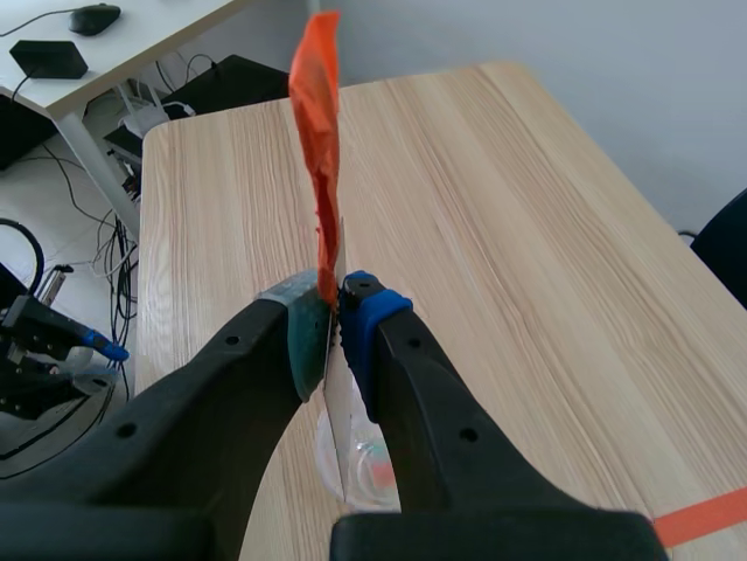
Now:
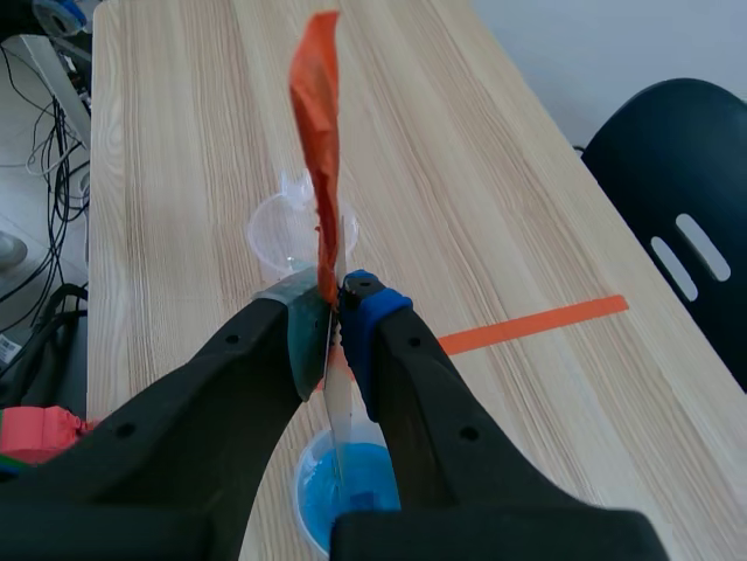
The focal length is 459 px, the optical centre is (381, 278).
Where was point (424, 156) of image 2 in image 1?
[511, 280]
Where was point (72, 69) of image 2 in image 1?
[131, 174]
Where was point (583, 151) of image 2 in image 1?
[693, 237]
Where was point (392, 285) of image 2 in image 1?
hidden
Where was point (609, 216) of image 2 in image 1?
out of view
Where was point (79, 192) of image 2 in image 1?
hidden
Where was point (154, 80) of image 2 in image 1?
[202, 211]
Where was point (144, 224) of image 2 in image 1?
hidden
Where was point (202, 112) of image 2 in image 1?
[254, 246]
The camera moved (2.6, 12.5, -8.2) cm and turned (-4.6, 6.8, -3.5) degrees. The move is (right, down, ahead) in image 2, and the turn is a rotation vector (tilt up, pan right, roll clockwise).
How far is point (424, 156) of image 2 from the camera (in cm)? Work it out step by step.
In image 1: (511, 280)
Lens distortion: small
Without the rotation = (511, 280) rotated by (4.6, -6.8, 3.5) degrees = (455, 250)
Shift in y = 250 - 156 = 94 px
Pixels from centre = 250 - 278 = -28 px
Depth = (focal length * move down - pixels from centre * move ahead) / shift = (459 * 12.5 - (-28) * (-8.2)) / 94 = (5737.5 - 229.6) / 94 = 5507.9 / 94 = 58.6 cm
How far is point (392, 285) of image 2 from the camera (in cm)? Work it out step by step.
In image 1: hidden, so can't triangulate
Depth by eye: about 48.2 cm
